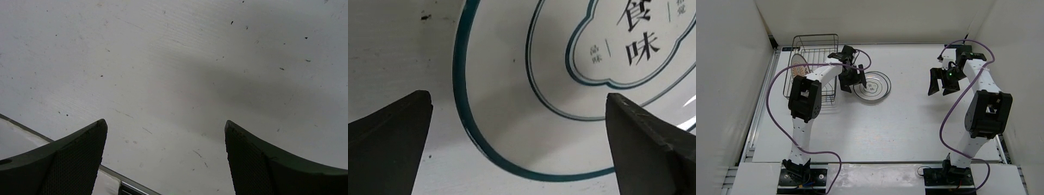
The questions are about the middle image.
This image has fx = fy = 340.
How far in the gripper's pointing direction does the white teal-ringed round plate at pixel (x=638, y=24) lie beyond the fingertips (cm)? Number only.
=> 4.4
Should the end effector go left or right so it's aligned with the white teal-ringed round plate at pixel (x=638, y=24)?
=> right
